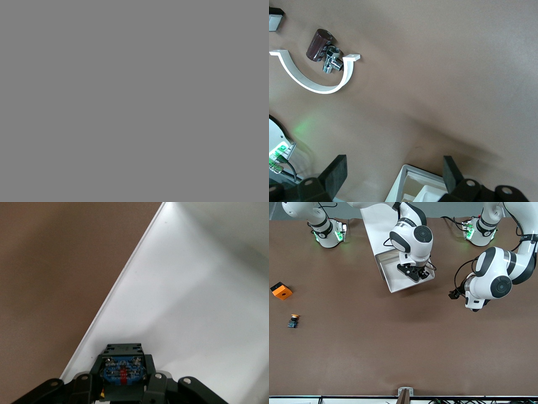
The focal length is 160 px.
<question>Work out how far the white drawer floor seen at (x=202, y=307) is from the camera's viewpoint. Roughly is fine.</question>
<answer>161 millimeters</answer>
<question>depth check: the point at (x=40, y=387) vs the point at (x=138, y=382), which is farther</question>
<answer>the point at (x=138, y=382)</answer>
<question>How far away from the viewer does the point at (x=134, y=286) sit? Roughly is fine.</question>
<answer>152 millimeters</answer>
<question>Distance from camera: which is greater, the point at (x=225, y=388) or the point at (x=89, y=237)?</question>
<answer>the point at (x=89, y=237)</answer>
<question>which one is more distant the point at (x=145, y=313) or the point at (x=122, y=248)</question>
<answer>the point at (x=122, y=248)</answer>
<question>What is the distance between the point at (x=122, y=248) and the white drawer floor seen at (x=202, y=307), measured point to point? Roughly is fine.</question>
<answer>186 millimeters</answer>
